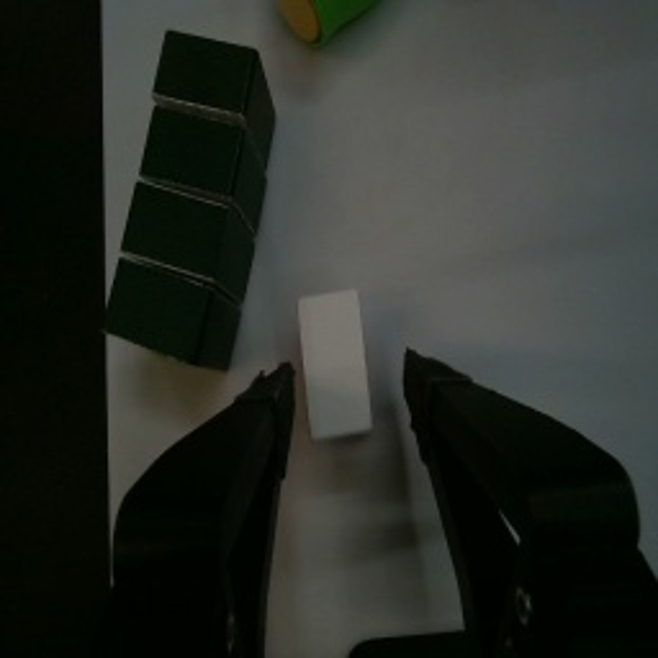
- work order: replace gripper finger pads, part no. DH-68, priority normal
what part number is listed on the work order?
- DH-68
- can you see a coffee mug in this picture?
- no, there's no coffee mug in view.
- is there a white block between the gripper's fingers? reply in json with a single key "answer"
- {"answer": "yes"}
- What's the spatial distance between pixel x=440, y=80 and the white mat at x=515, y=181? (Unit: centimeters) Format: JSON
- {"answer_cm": 4.8}
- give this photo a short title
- robot gripper over a tabletop
